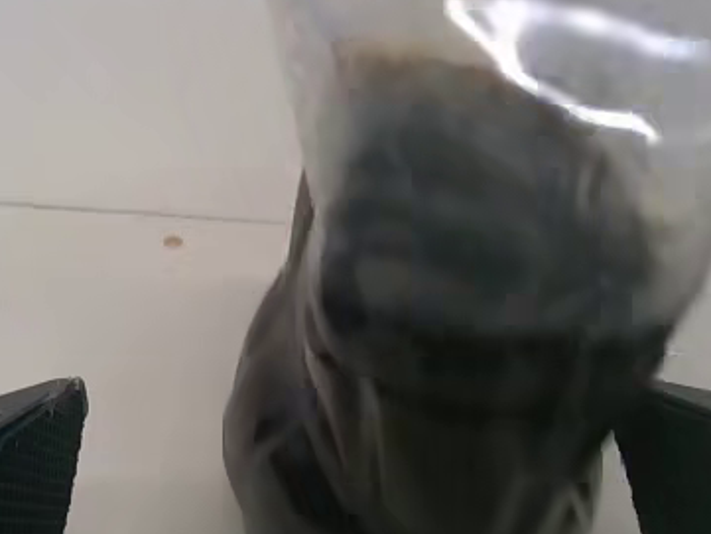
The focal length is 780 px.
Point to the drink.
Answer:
(455, 385)

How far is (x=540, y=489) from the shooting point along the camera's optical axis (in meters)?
0.086

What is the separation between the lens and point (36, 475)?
7.9cm

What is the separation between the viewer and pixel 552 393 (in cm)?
8.2

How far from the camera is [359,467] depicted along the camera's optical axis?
8.5cm

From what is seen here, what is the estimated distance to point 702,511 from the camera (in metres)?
0.080

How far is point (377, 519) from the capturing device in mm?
87

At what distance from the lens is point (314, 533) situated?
9.3 centimetres

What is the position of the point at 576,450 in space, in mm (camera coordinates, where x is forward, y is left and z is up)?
(86, -24, -20)

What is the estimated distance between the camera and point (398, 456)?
0.081 metres

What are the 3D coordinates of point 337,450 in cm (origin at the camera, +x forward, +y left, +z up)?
(8.7, 0.2, -2.1)
